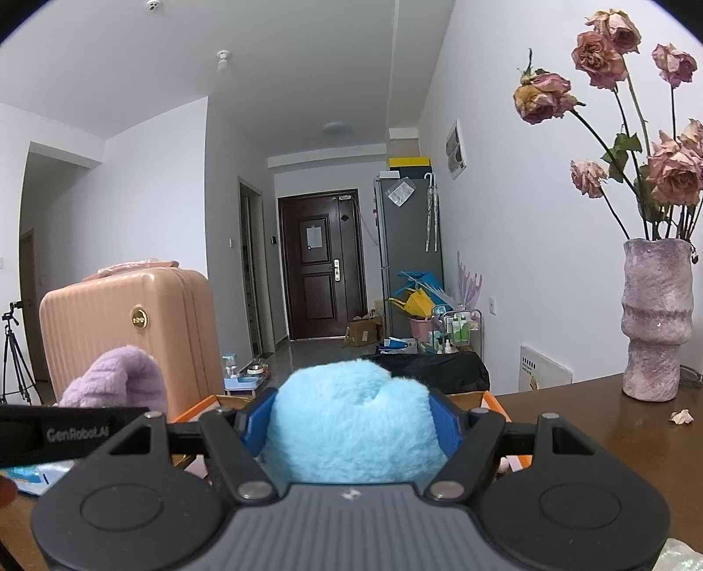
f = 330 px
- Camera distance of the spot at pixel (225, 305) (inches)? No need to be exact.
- Maybe 113in.
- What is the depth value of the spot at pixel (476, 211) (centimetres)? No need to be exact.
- I'd estimate 179cm.
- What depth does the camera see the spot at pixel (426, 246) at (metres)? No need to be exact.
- 2.86m, roughly.
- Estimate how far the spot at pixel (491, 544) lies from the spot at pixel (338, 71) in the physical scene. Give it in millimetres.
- Around 3041mm, point to point.
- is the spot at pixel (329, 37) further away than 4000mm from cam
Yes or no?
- no
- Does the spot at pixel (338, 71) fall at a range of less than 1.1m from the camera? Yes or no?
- no
